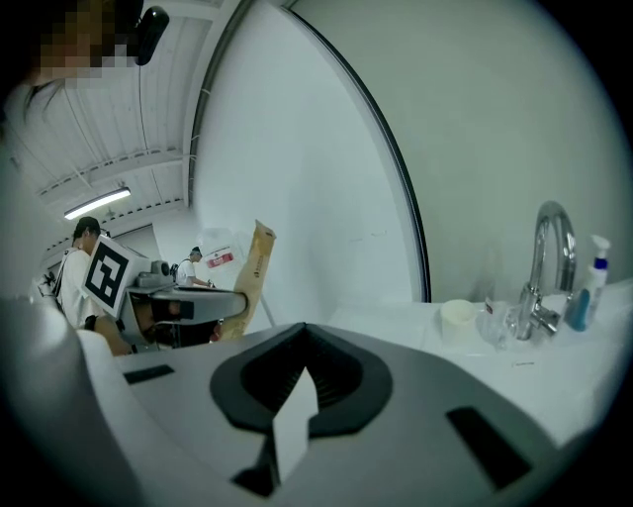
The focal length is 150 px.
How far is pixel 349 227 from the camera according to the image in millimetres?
412

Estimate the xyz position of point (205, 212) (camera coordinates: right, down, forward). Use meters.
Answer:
(-1.491, -0.554, 1.755)

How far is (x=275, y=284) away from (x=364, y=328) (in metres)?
0.59

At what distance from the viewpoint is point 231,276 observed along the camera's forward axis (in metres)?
0.95

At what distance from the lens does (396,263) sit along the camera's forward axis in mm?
350

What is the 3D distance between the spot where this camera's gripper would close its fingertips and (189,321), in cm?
12.2

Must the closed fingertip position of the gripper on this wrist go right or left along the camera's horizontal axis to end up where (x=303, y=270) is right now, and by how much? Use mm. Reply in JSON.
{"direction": "left", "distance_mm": 38}

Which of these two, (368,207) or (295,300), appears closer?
(368,207)

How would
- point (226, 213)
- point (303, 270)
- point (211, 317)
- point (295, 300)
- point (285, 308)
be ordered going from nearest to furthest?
point (211, 317) < point (303, 270) < point (295, 300) < point (285, 308) < point (226, 213)

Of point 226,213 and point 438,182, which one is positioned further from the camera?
point 226,213

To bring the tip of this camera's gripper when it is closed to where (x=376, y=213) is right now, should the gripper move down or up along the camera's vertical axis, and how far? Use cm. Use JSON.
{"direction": "up", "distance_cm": 15.0}

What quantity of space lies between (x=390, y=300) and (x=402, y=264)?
0.380ft

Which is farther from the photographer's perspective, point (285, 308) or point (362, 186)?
point (285, 308)

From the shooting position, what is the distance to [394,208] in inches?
12.38

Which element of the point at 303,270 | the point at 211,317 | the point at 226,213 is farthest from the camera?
the point at 226,213

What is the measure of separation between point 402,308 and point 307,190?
17.78 inches

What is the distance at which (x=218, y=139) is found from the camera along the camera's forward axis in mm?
875

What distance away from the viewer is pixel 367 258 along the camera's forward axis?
1.324 feet

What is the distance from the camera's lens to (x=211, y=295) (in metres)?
0.14

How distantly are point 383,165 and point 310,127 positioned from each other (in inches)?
10.47

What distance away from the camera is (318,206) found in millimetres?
461

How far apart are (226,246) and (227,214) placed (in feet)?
1.00

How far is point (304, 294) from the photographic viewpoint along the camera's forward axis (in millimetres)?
671

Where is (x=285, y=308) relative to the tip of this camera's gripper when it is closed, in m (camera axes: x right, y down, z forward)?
(-0.163, 0.278, 0.744)

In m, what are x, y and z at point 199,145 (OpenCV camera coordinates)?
(-1.405, -1.321, 1.325)

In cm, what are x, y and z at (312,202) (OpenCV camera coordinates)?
(-0.6, -16.5, 47.6)

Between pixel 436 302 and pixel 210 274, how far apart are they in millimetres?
1262
